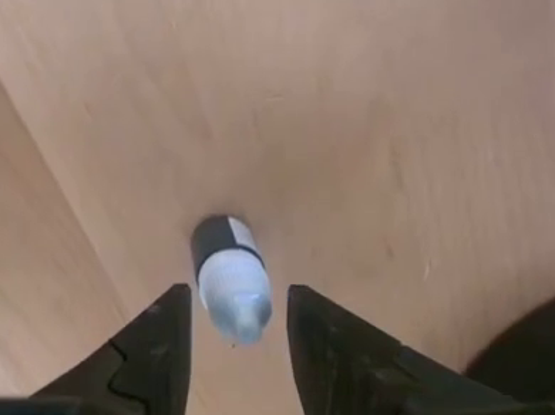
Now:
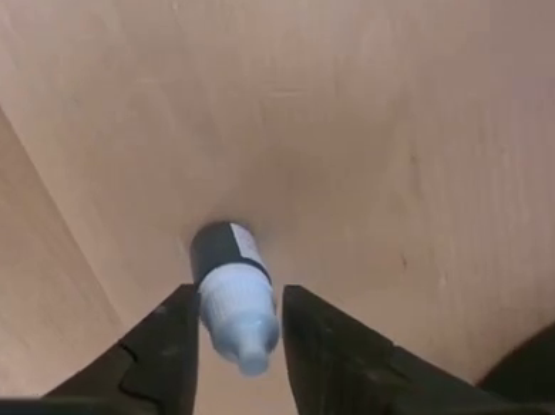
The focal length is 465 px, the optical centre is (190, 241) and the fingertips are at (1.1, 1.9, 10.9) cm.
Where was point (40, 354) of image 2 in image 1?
[52, 341]
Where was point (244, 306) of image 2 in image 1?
[239, 285]
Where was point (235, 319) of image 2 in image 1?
[230, 296]
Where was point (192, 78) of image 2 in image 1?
[190, 86]
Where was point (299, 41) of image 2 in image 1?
[286, 51]
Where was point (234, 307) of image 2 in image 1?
[229, 286]
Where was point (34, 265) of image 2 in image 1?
[47, 257]
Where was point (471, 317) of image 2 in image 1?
[456, 303]
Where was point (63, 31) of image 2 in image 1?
[74, 47]
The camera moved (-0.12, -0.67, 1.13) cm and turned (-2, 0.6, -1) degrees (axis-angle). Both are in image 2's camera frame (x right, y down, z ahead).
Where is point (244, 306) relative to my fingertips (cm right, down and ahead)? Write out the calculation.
In image 1: (239, 285)
Lens distortion: small
Corrected for the turn = (239, 285) rotated by (2, -0.6, 1) degrees = (233, 269)
Shift in y = 269 - 306 = -37 px
Pixels from centre = 269 - 241 = 28 px
Depth = (focal length · move down - pixels from centre · move ahead) / shift = (465 · (-0.67) - 28 · 1.13) / (-37) = (-311.55 - 31.64) / (-37) = -343.19 / (-37) = 9.3 cm
Right of the camera = (x - centre x) · depth / focal length = (244 - 190) · 9.3 / 465 = 1.1 cm
Down from the camera = (y - centre y) · depth / focal length = (306 - 241) · 9.3 / 465 = 1.3 cm
Offset = (right, down, depth) - fingertips = (1.1, 1.3, 9.3) - (1.1, 1.9, 10.9) = (0.0, -0.6, -1.6) cm
Would closing now pinch that exact spot? maybe
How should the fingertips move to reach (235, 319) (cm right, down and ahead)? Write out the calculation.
In image 1: (230, 296)
Lens distortion: small
Corrected for the turn = (230, 296) rotated by (2, -0.6, 1) degrees = (224, 280)
Shift in y = 280 - 319 = -39 px
Pixels from centre = 280 - 241 = 39 px
Depth = (focal length · move down - pixels from centre · move ahead) / shift = (465 · (-0.67) - 39 · 1.13) / (-39) = (-311.55 - 44.07) / (-39) = -355.62 / (-39) = 9.1 cm
Right of the camera = (x - centre x) · depth / focal length = (235 - 190) · 9.1 / 465 = 0.9 cm
Down from the camera = (y - centre y) · depth / focal length = (319 - 241) · 9.1 / 465 = 1.5 cm
Offset = (right, down, depth) - fingertips = (0.9, 1.5, 9.1) - (1.1, 1.9, 10.9) = (-0.2, -0.4, -1.8) cm
Would closing now pinch that exact spot? yes
